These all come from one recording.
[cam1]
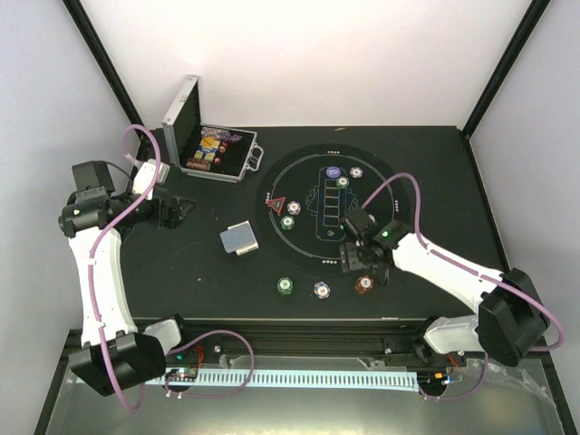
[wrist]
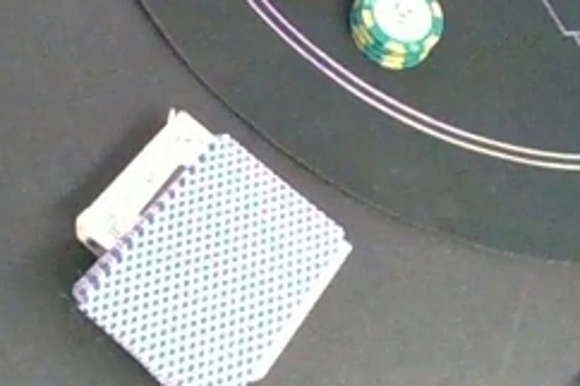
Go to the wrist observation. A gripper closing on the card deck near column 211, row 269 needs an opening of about 89 mm.
